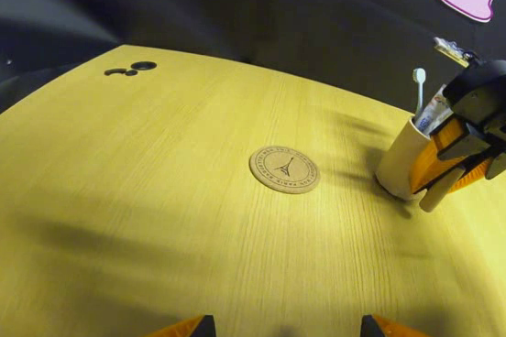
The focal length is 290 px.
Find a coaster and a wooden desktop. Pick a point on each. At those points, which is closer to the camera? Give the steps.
Coaster: at (284, 169), depth ≈ 36.0 cm
Wooden desktop: at (119, 222), depth ≈ 23.3 cm
Compare the depths: 23.3 < 36.0
Closer to the camera: wooden desktop
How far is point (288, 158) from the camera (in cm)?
37.8
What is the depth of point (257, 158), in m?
0.360
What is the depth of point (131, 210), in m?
0.248
